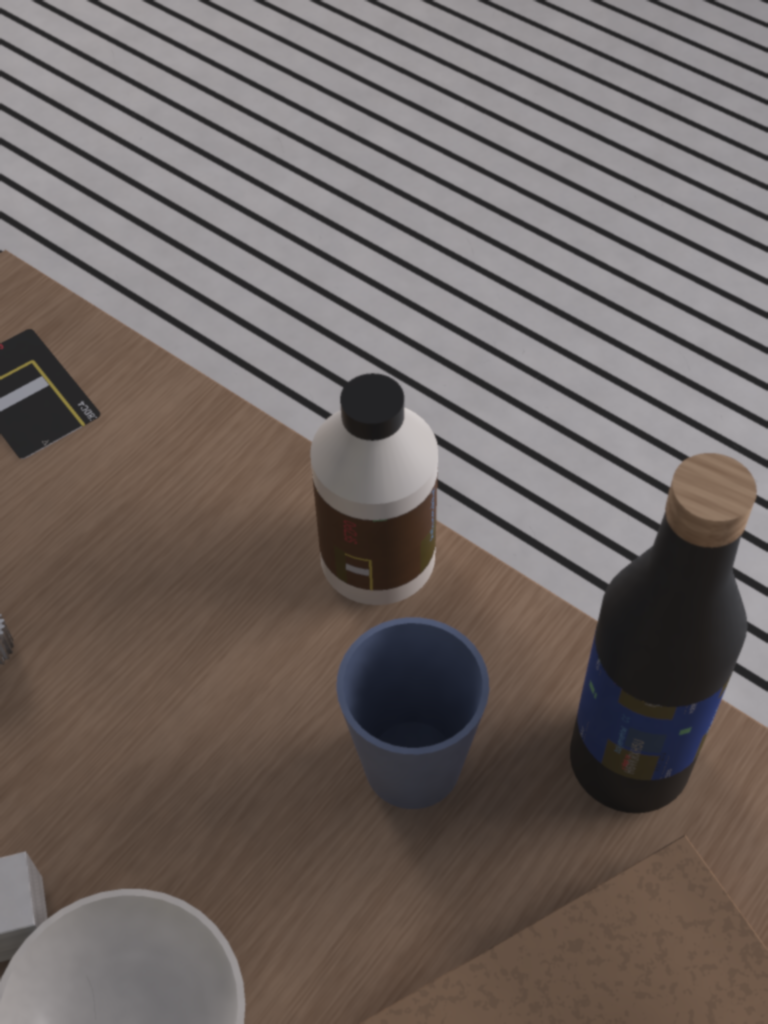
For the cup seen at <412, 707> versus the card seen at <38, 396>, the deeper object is the card.
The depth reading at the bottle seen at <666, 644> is 55.1 centimetres.
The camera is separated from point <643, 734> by 60.4 centimetres.
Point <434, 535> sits 72.9 centimetres from the camera.
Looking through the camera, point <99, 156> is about 202.0 centimetres away.
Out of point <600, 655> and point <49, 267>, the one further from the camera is point <49, 267>.
